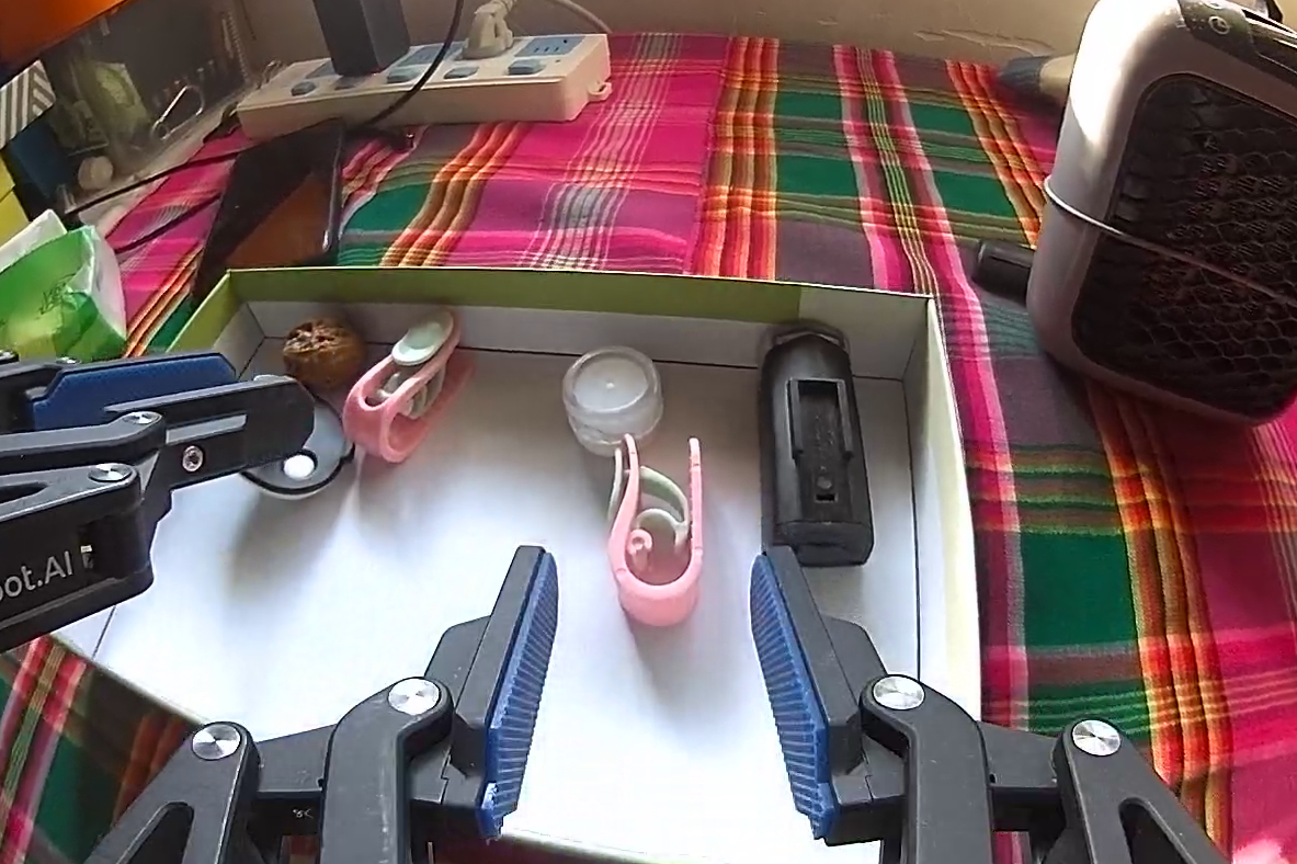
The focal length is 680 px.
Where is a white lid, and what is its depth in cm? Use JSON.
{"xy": [612, 396], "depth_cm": 18.1}
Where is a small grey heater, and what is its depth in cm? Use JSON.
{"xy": [1185, 109], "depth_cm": 11.9}
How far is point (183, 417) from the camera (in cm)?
11.2
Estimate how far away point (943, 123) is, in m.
0.321
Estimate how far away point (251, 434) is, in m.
0.127
